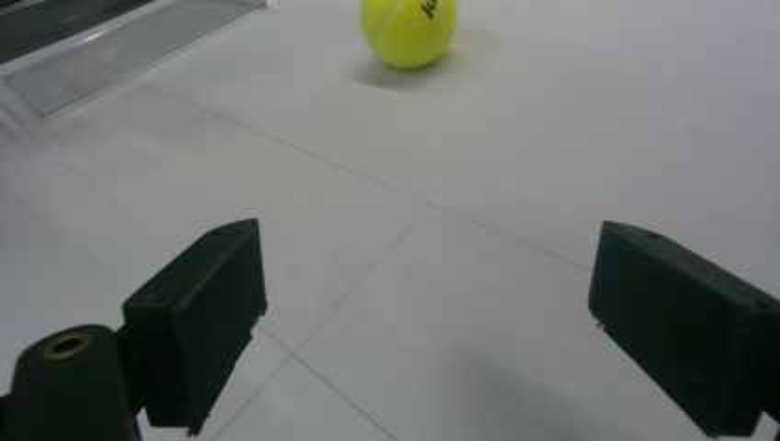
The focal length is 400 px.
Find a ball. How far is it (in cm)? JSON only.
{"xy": [411, 30], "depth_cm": 25.2}
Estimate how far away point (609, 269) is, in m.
0.09
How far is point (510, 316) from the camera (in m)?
0.15
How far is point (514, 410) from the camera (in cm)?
12.8
